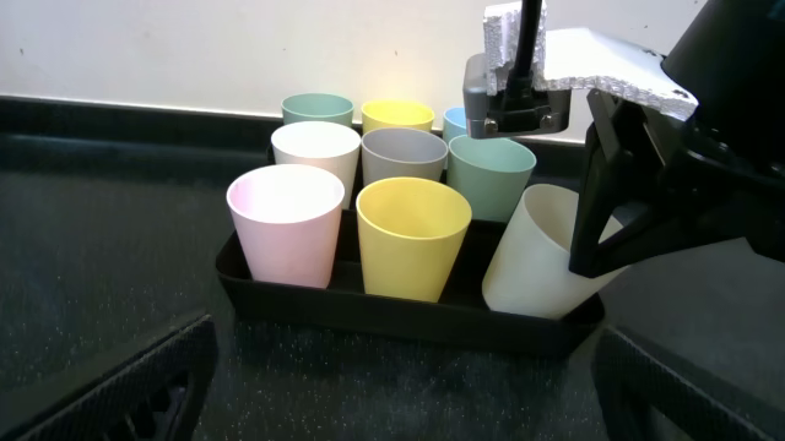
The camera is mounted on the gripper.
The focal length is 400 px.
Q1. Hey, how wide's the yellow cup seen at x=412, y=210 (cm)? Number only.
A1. 6.2

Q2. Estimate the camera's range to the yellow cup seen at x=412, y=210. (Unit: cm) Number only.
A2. 29.3

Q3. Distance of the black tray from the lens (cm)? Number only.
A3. 25.3

